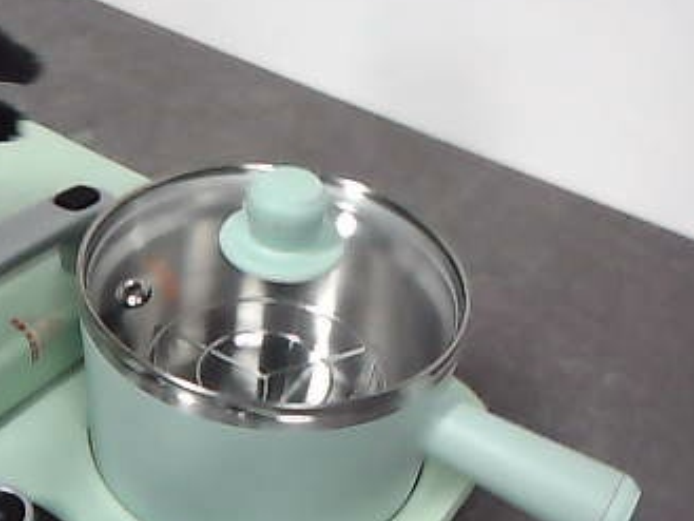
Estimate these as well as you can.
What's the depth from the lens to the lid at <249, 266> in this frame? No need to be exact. The camera is 0.35 m from the lid at <249, 266>.
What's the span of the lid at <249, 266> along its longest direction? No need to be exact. Maybe 0.15 m.
